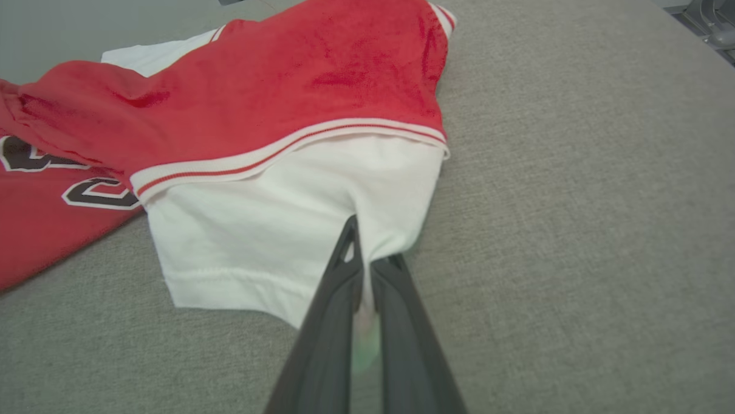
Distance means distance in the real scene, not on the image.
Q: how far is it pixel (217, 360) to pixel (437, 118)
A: 160 millimeters
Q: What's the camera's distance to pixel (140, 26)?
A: 540 millimeters
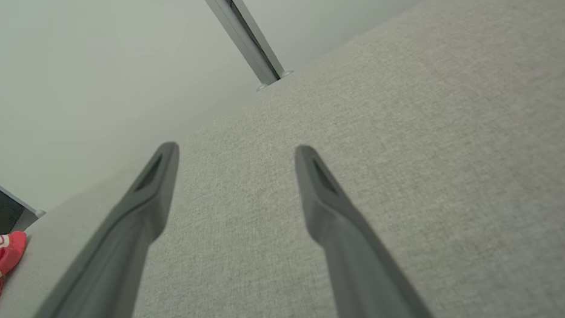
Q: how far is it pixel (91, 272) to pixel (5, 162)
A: 1172 millimeters
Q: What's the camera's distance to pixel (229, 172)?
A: 296 millimeters
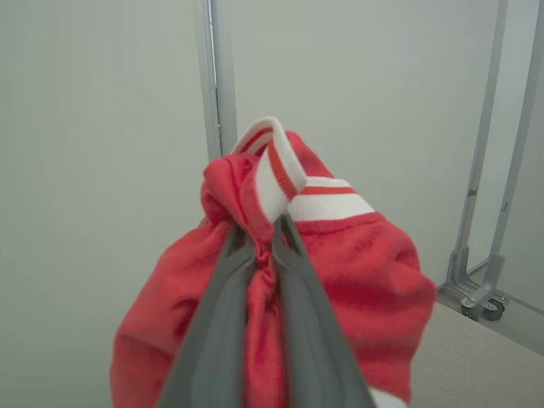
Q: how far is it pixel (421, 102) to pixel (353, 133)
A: 265 millimeters
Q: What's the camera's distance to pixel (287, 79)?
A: 624 millimeters
